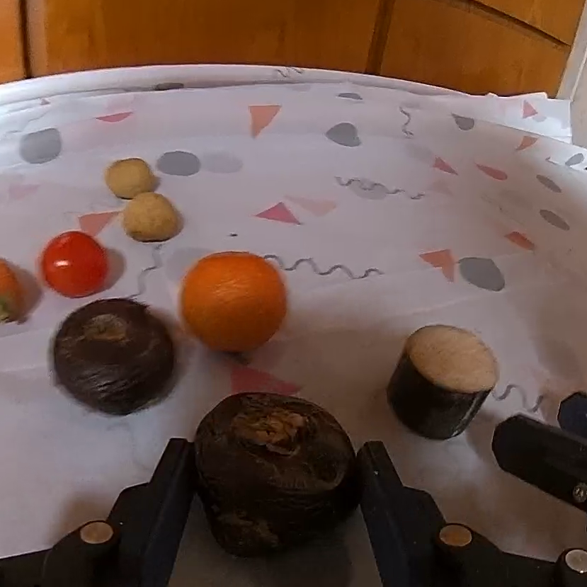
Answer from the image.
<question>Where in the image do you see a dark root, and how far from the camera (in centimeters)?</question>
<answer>276,483, 9.9 cm</answer>
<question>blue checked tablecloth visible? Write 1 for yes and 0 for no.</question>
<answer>0</answer>
